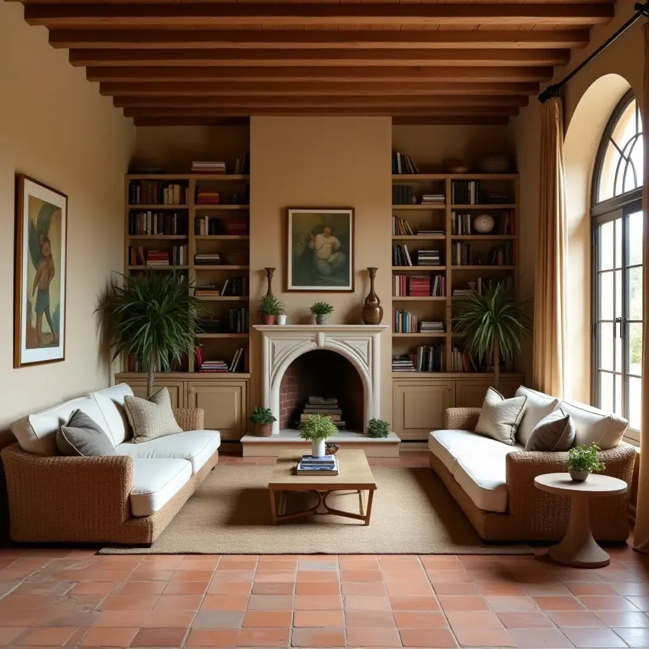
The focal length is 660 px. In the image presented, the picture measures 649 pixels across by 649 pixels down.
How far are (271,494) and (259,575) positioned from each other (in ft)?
2.72

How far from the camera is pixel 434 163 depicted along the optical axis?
25.3 feet

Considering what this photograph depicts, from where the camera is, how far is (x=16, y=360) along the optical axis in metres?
4.59

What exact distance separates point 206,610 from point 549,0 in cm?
455

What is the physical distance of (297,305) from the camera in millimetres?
7242

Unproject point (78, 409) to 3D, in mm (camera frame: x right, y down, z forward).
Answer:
(-1725, 597, 4590)

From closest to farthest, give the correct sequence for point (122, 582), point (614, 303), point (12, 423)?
point (122, 582), point (12, 423), point (614, 303)

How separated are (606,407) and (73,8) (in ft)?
17.2

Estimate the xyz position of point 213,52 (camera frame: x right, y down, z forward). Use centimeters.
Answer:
(-93, -229, 553)

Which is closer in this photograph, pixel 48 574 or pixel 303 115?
pixel 48 574

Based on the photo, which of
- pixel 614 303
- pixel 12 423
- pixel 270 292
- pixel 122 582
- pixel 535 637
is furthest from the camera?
pixel 270 292

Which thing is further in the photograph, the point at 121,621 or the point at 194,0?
the point at 194,0

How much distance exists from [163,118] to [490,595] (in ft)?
20.3

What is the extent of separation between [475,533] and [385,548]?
69cm

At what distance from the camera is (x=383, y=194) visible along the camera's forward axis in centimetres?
723

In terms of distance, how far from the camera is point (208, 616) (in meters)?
3.12

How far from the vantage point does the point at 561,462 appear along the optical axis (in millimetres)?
4113

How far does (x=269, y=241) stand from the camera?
285 inches

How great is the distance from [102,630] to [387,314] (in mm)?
4844

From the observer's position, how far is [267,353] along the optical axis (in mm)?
7039

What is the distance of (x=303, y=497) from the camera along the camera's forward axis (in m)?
5.23

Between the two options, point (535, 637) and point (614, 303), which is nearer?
point (535, 637)

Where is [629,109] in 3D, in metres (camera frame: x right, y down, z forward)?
(2.47, -1.73, 5.30)
